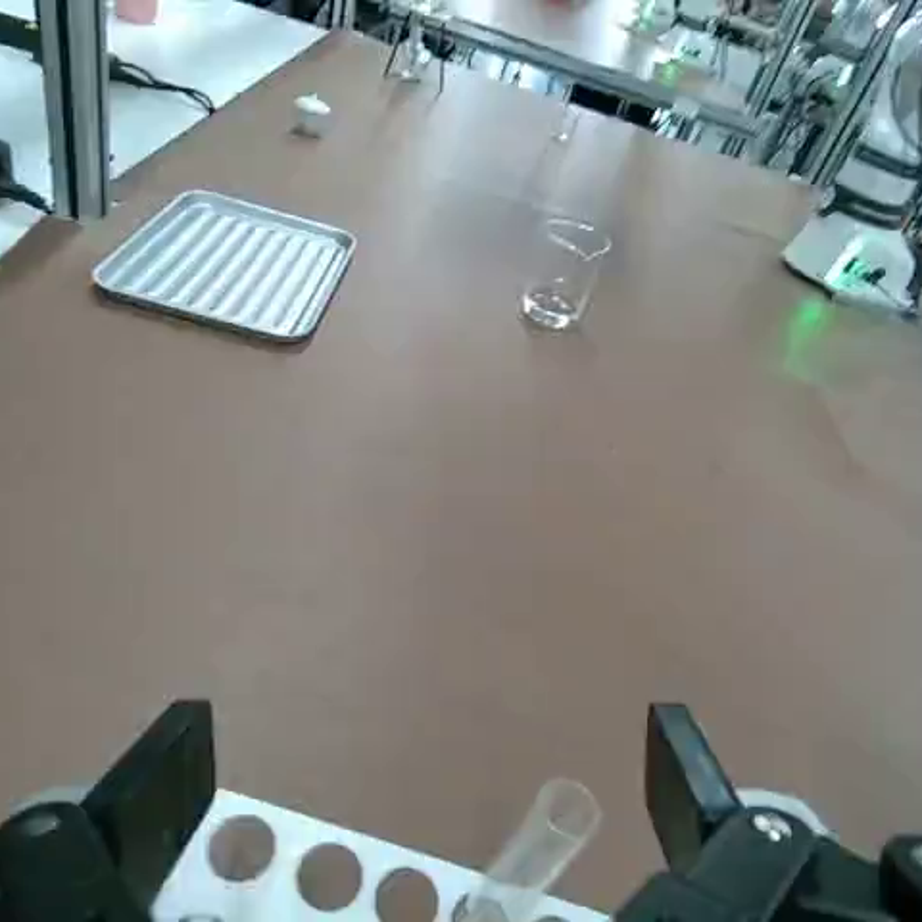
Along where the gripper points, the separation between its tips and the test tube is 0.071 metres.
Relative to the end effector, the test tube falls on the right.
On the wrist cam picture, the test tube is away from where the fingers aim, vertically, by 0.071 metres down.
